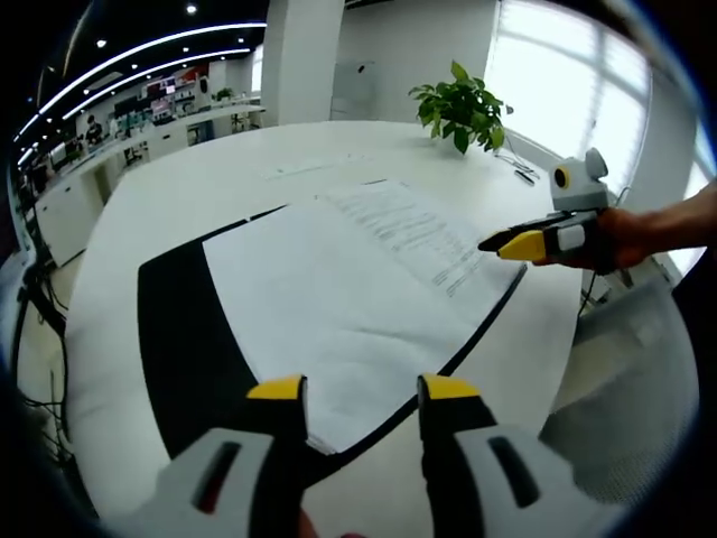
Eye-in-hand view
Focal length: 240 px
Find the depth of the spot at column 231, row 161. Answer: The camera is 50.7 cm from the spot at column 231, row 161.
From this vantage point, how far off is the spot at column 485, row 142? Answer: About 78.2 cm from the camera.
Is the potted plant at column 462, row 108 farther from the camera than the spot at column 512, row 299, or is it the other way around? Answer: The potted plant at column 462, row 108 is farther.
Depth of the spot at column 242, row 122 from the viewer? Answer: The spot at column 242, row 122 sits about 375.5 cm away.
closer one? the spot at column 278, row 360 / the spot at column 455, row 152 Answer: The spot at column 278, row 360 is nearer.
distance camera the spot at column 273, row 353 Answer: I'd estimate 18.0 cm.
